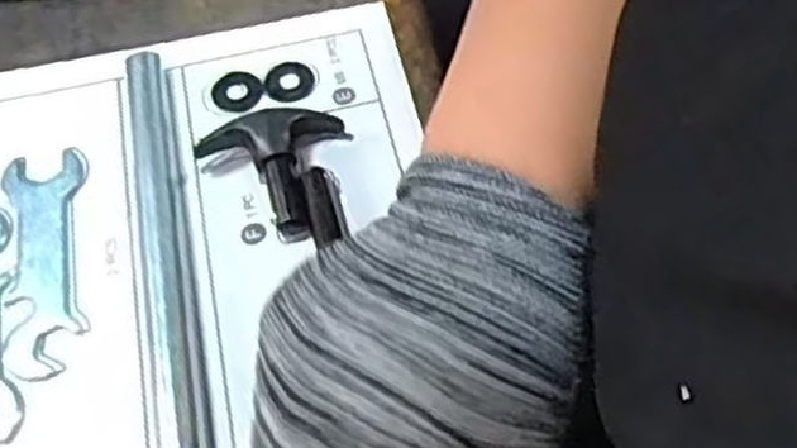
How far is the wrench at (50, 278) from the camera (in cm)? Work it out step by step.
Opposite edges: (62, 152), (62, 371)
True span across the line of sight ≈ 8.1 cm
Span in pixels = 371 - 152 = 219 px
Focal length ≈ 950 px
Depth = focal length * true span / span in pixels = 950 * 8.1 / 219 = 35.1 cm
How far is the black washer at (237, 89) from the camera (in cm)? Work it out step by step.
Opposite edges: (210, 92), (264, 92)
True span across the line of sight ≈ 2.3 cm
Span in pixels = 264 - 210 = 54 px
Depth = focal length * true span / span in pixels = 950 * 2.3 / 54 = 40.5 cm
